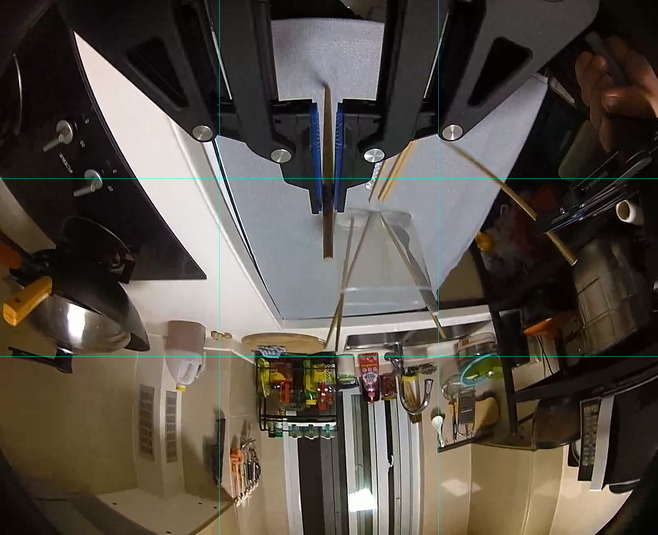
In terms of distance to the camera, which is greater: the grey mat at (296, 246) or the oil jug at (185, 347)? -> oil jug
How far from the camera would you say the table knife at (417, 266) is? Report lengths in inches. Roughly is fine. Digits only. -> 15
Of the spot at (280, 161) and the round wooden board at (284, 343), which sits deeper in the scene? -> round wooden board at (284, 343)
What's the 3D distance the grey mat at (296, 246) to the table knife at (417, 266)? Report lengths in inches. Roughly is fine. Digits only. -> 10
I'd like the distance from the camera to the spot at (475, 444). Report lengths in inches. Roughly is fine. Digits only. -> 39
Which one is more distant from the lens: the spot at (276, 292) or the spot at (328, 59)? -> spot at (276, 292)
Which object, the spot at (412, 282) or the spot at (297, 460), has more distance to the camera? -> spot at (297, 460)
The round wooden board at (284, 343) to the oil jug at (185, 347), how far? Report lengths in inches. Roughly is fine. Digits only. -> 15
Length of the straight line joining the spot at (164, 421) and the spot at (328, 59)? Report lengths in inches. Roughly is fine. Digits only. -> 43
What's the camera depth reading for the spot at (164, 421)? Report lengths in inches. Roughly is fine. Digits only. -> 25
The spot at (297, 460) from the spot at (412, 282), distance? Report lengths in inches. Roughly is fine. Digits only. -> 53
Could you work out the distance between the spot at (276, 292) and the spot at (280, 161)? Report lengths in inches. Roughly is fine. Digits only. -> 25
